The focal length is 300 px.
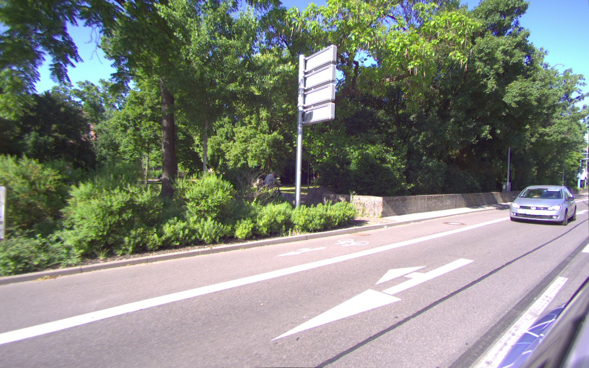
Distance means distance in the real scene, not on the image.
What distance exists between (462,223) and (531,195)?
13.0ft

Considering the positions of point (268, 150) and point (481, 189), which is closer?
point (481, 189)

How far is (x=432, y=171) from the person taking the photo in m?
17.9

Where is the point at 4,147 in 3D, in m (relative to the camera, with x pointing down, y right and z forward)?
(-2.19, -19.51, 20.73)

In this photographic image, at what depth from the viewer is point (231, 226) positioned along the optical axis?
7259 millimetres

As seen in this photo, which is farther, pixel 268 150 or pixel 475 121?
pixel 268 150

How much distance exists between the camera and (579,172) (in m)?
54.1

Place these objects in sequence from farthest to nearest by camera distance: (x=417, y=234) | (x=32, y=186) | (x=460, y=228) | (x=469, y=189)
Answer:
(x=469, y=189)
(x=460, y=228)
(x=417, y=234)
(x=32, y=186)

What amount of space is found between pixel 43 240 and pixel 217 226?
10.1 feet

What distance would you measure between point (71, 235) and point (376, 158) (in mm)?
11435

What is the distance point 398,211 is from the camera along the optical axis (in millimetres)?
12765

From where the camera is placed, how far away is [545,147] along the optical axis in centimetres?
3266

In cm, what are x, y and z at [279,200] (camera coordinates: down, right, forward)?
(60, -35, 948)

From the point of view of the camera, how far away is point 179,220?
6597mm

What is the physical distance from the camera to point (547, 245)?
7348mm

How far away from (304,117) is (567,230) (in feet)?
30.1

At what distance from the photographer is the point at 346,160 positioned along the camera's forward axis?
14.1 m

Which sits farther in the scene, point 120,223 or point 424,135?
point 424,135

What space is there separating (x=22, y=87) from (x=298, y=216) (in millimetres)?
11016

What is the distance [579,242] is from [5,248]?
12.2 metres

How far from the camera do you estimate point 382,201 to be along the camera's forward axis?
476 inches

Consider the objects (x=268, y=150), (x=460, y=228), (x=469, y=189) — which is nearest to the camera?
(x=460, y=228)

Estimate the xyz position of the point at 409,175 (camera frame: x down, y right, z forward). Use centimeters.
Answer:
(-30, 708, 1818)
